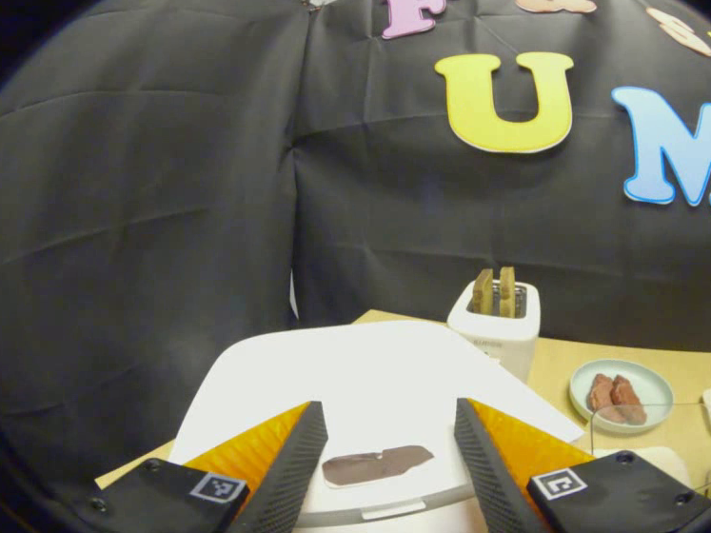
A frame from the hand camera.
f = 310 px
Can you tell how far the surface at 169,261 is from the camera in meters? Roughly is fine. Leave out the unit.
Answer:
0.70
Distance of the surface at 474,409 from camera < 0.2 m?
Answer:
yes
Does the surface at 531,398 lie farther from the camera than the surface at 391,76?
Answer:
no
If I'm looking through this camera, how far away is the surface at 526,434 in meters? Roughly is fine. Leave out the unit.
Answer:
0.09
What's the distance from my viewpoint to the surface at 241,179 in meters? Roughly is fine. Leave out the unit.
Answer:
0.82
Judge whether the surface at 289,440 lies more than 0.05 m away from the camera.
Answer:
yes
